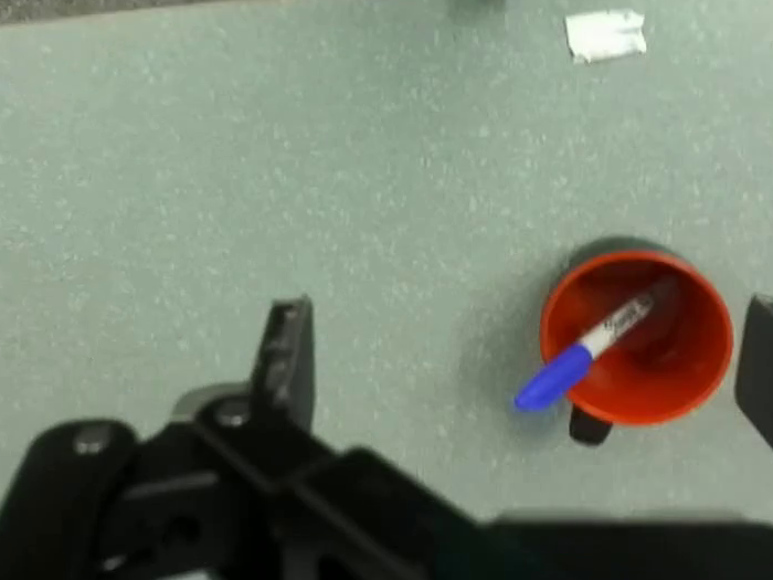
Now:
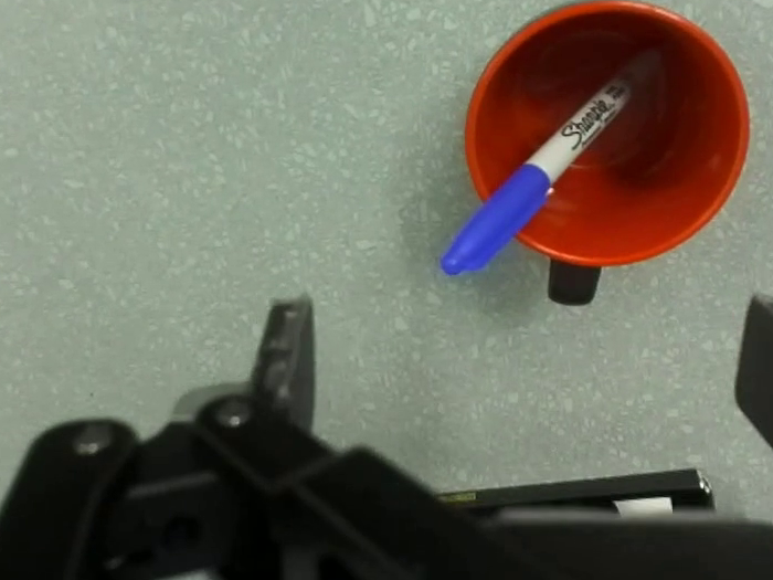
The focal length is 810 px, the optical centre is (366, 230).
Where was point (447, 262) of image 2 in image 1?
[519, 400]
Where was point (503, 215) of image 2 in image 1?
[561, 375]
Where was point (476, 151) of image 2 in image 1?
[547, 329]
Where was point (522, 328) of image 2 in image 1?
[535, 452]
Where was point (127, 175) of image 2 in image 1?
[258, 274]
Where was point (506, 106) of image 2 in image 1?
[563, 294]
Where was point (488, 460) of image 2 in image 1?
hidden
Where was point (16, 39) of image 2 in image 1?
[202, 158]
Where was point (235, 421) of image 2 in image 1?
on the gripper
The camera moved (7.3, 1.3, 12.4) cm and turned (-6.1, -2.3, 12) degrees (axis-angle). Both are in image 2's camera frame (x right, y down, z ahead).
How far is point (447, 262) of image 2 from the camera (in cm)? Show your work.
Same point in image 1: (519, 400)
Lens distortion: small
Corrected for the turn = (519, 400) rotated by (6.1, 2.3, -12) degrees = (573, 275)
Parallax in x = 573 − 447 = 126 px
Pixels from centre = 573 − 366 = 207 px
Depth = (focal length × move right − pixels from centre × move ahead) / parallax = (810 × 7.3 − 207 × 12.4) / 126 = (5913 − 2566.8) / 126 = 3346.2 / 126 = 26.6 cm
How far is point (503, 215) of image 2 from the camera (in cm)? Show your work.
Same point in image 1: (561, 375)
Lens distortion: small
Corrected for the turn = (561, 375) rotated by (6.1, 2.3, -12) degrees = (610, 242)
Parallax in x = 610 − 503 = 107 px
Pixels from centre = 610 − 366 = 244 px
Depth = (focal length × move right − pixels from centre × move ahead) / parallax = (810 × 7.3 − 244 × 12.4) / 107 = (5913 − 3025.6) / 107 = 2887.4 / 107 = 27.0 cm
